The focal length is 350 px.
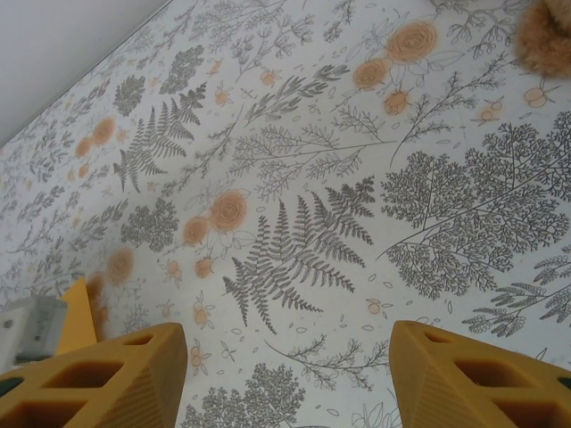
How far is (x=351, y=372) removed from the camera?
0.245m

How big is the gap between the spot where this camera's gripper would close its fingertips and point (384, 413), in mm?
178

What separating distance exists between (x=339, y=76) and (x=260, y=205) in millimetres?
136

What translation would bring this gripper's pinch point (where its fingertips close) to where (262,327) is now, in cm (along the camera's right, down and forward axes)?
(-2.0, 5.9, 19.1)

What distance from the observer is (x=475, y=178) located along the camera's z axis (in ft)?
0.791

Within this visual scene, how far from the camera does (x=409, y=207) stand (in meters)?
0.256

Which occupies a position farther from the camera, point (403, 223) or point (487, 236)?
point (403, 223)

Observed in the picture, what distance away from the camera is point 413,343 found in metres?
0.079

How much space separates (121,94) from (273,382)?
0.407m

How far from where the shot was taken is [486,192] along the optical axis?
23.5 cm

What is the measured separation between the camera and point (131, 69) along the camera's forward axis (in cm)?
47.0

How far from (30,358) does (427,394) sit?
0.256 metres

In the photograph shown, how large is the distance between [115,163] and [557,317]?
451 mm

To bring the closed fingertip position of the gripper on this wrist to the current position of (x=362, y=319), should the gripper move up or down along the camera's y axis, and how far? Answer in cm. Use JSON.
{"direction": "down", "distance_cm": 4.2}

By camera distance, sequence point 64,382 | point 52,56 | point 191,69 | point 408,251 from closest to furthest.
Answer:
1. point 64,382
2. point 408,251
3. point 191,69
4. point 52,56

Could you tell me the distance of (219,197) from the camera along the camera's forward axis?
0.341 meters

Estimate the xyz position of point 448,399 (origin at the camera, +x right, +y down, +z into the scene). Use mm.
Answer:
(30, 34, 64)

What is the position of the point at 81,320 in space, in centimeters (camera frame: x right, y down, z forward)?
(-21.7, 11.4, 37.0)

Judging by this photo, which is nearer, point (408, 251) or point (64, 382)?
point (64, 382)

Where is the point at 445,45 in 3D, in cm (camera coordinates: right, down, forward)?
(12.6, -13.3, 27.6)

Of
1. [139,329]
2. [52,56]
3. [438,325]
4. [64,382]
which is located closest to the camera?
[64,382]

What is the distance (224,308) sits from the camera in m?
0.306

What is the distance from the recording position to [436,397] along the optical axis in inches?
2.70

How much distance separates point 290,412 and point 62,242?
14.12 inches

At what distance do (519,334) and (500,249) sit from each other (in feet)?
0.170

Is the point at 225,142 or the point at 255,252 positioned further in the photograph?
the point at 225,142

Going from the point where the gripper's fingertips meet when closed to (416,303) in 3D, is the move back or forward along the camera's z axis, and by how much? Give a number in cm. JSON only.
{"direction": "forward", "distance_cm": 14.4}
